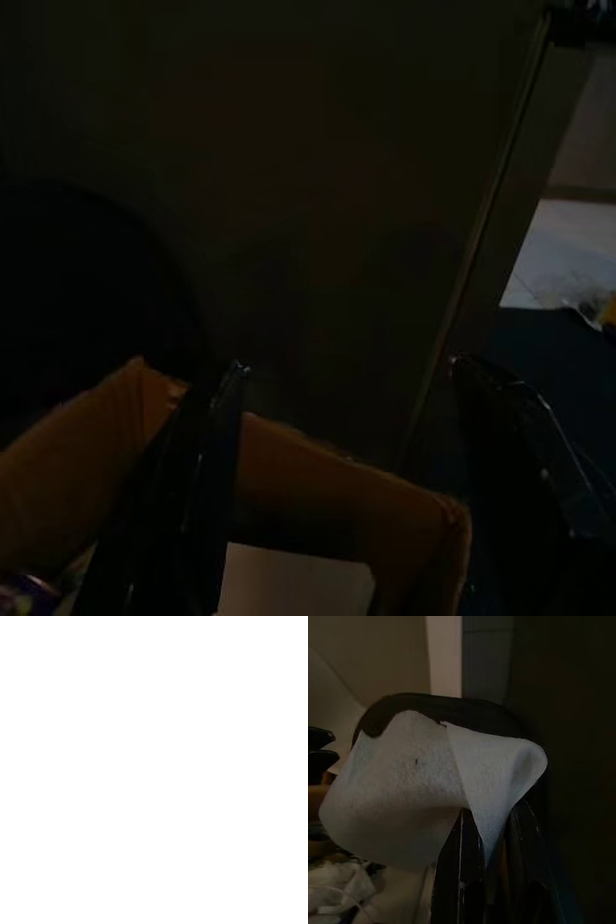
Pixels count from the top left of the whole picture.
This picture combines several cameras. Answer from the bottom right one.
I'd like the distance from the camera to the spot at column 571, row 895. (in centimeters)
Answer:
Roughly 6.3 cm from the viewpoint.
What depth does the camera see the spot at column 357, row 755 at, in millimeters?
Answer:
About 122 mm.
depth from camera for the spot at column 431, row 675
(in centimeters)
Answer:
It's roughly 64.1 cm from the lens.
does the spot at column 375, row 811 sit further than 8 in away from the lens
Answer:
No
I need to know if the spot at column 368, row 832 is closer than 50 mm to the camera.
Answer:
No
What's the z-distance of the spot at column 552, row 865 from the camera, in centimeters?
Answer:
Looks like 7.0 cm.
